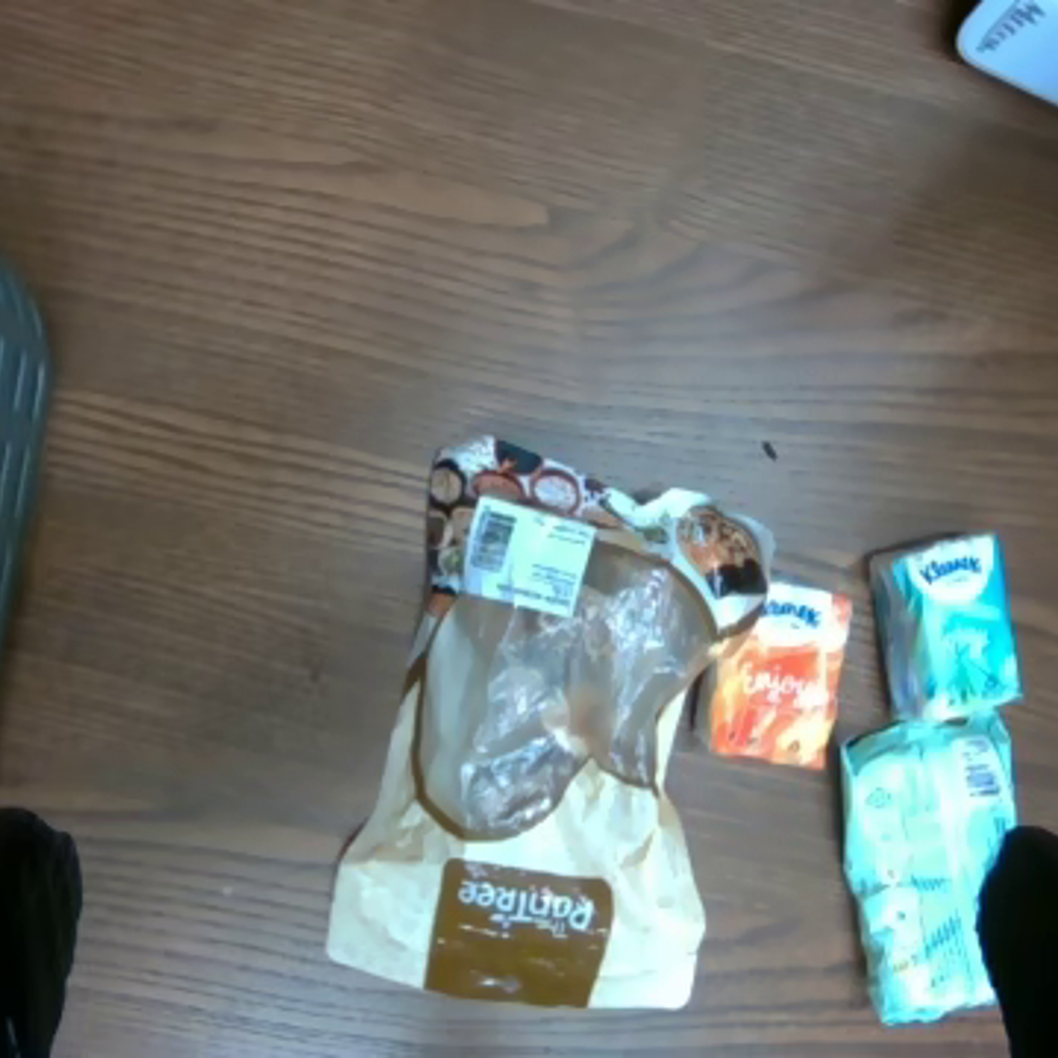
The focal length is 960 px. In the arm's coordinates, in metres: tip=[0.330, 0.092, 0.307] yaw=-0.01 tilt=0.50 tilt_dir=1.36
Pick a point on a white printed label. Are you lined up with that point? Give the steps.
White printed label: at (527, 553)
Spot straight below the gripper: (440, 639)
Offset right in the picture ~ 0.034 m
Offset up in the picture ~ 0.034 m
Picture right, in the arm's axes = (cos(yaw), sin(yaw)) = (cos(-0.01), sin(-0.01)) = (1.000, -0.010)
Picture up, in the arm's axes = (-sin(yaw), cos(yaw)) = (0.010, 1.000)
Move = offset right * picture right + offset up * picture up = 0.034 * (1.000, -0.010) + 0.034 * (0.010, 1.000) = (0.034, 0.034) m
New position = tip + move = (0.330, 0.092) + (0.034, 0.034) = (0.364, 0.126) m
Length of the move = sqrt(0.034**2 + 0.034**2) = 0.048 m
Lined up (within 0.02 m)? 0.048 >= 0.02, so no
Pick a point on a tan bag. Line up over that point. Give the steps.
Tan bag: at (512, 883)
Spot straight below the gripper: (440, 639)
Offset right in the picture ~ 0.029 m
Offset up in the picture ~ -0.095 m
Picture right, in the arm's axes = (cos(yaw), sin(yaw)) = (cos(-0.01), sin(-0.01)) = (1.000, -0.010)
Picture up, in the arm's axes = (-sin(yaw), cos(yaw)) = (0.010, 1.000)
Move = offset right * picture right + offset up * picture up = 0.029 * (1.000, -0.010) + (-0.095) * (0.010, 1.000) = (0.028, -0.095) m
New position = tip + move = (0.330, 0.092) + (0.028, -0.095) = (0.358, -0.003) m
Length of the move = sqrt(0.028**2 + (-0.095)**2) = 0.099 m
Lined up to begin with (within 0.02 m)? 0.099 >= 0.02, so no
